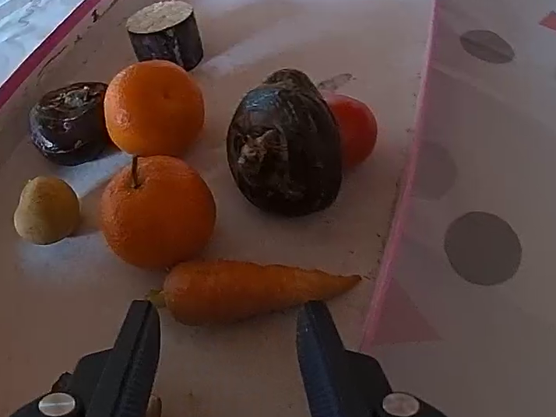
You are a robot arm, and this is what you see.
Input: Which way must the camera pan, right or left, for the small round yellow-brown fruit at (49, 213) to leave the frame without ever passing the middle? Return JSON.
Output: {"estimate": "right"}
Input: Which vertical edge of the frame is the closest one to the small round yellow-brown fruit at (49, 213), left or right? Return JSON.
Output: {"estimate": "left"}
